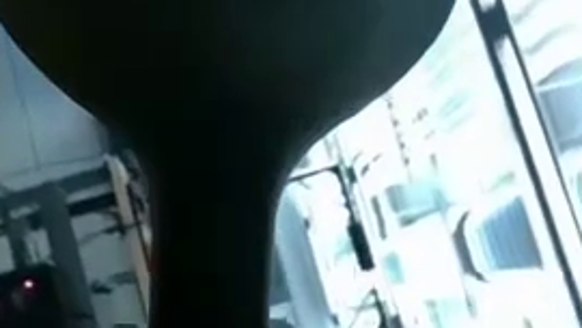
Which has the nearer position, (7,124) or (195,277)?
(195,277)

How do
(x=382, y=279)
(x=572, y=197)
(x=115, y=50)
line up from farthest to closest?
1. (x=382, y=279)
2. (x=572, y=197)
3. (x=115, y=50)

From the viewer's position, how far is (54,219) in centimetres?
310.9

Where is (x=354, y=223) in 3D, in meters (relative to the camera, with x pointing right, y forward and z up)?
(0.329, 3.986, -0.331)

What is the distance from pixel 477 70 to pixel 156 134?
154.70 inches

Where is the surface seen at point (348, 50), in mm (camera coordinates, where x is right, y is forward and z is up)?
(7, 93, 14)

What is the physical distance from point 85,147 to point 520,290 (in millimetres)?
2380

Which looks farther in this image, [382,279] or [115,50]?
[382,279]

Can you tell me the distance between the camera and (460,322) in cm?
382.9

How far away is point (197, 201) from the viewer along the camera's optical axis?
9.0 centimetres

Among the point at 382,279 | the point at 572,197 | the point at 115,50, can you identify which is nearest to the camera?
the point at 115,50

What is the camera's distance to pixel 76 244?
3.035 m

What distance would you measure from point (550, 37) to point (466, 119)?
52.0cm

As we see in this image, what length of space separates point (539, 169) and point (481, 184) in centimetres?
28.5

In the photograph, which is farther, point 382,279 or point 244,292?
point 382,279

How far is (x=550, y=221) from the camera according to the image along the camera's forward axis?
3.633m

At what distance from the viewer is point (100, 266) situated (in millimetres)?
3274

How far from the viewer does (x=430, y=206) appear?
3.937 meters

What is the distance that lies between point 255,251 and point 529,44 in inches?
153.38

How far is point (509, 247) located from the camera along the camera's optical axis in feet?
12.287

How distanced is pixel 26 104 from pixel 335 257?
194.3 centimetres

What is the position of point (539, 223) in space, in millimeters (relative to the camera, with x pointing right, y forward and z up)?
(1165, 3669, -299)

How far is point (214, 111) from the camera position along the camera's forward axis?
0.089 metres
